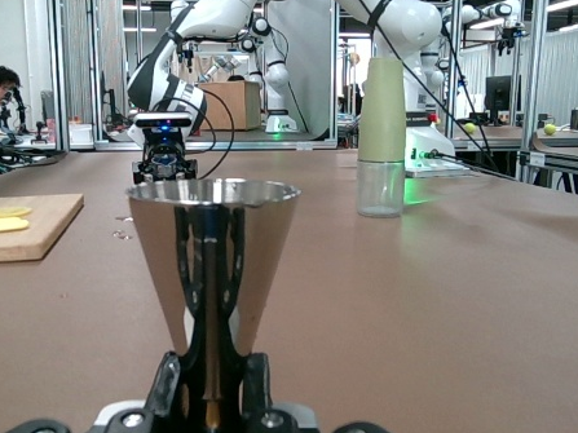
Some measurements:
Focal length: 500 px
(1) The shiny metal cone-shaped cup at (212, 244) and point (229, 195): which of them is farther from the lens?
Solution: Point (229, 195).
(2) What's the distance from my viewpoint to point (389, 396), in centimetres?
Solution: Approximately 29.5 centimetres.
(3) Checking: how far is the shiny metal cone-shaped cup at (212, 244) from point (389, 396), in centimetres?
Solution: Approximately 21.3 centimetres.
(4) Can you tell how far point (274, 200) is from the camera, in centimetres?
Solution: Approximately 12.6 centimetres.
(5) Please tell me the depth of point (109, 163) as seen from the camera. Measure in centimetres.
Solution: Approximately 147.7 centimetres.
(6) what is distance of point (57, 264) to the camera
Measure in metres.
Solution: Approximately 0.514 metres.
